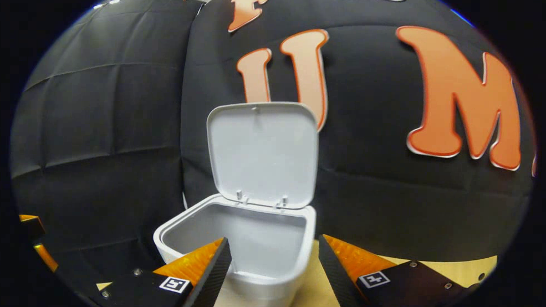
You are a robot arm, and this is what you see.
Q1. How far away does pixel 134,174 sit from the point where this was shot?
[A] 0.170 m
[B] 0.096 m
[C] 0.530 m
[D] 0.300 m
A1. [C] 0.530 m

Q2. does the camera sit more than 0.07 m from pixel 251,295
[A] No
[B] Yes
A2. [B] Yes

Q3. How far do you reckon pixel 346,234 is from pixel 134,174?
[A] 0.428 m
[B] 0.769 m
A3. [B] 0.769 m

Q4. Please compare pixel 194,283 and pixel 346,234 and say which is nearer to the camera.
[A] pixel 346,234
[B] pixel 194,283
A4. [B] pixel 194,283

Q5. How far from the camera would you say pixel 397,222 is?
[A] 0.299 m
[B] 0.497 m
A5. [A] 0.299 m

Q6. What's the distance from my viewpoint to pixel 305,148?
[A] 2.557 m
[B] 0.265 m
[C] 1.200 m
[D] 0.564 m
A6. [B] 0.265 m

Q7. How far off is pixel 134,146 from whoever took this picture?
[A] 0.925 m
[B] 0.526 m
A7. [B] 0.526 m

